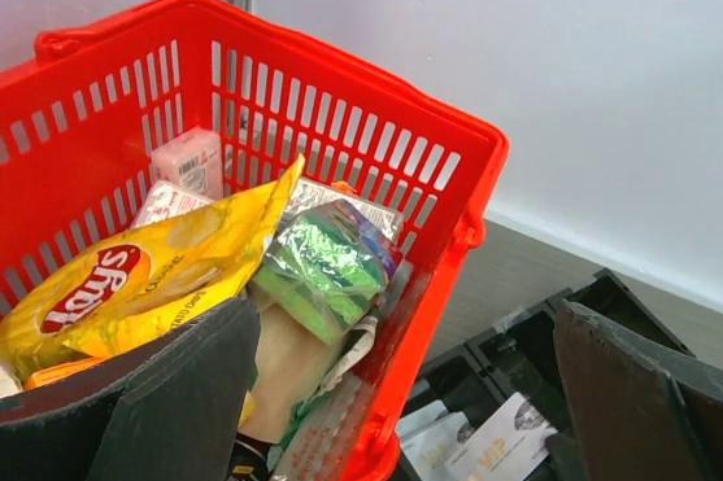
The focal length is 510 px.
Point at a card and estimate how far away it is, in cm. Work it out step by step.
Position in the image: (488, 466)
Opposite edges: (477, 430), (524, 477)
Apparent span = √((524 - 477)² + (477 - 430)²) = 66 px
Real span ≈ 5.4 cm
Depth = focal length · real span / apparent span = 510 · 5.4 / 66 = 41.7 cm
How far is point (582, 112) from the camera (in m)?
0.64
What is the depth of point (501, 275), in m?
0.67
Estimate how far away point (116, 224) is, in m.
0.45
